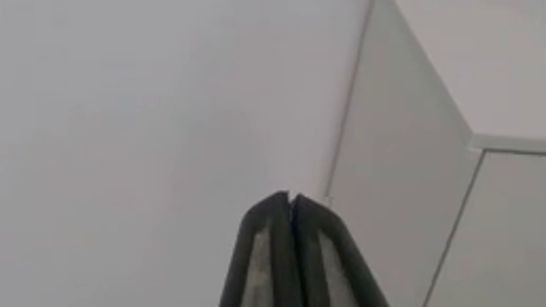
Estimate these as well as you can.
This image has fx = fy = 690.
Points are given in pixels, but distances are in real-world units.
Query: Between the spot at pixel (417, 134) and the spot at pixel (56, 102), how far is it?
Result: 13.6 inches
Query: Range to the spot at pixel (187, 64)?
Result: 24.9 inches
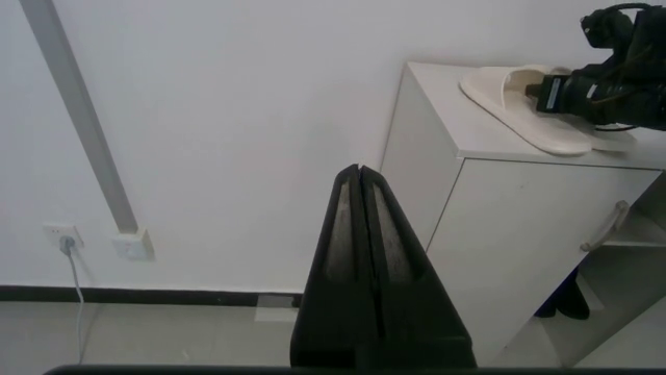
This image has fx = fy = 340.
Query: Between the spot at pixel (597, 51) and the spot at pixel (635, 329), how far is it?
Result: 19.9 inches
Query: Range to the spot at pixel (37, 304)?
Result: 36.1 inches
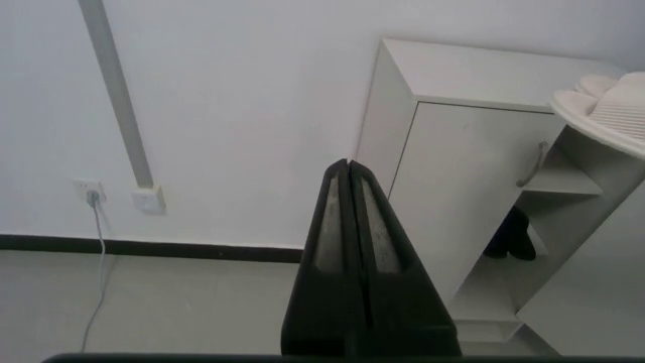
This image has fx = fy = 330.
Query: Between the spot at pixel (237, 48) and the spot at pixel (183, 201), how far is it?
Result: 17.8 inches
Query: Range to the spot at pixel (237, 48)?
Result: 25.7 inches
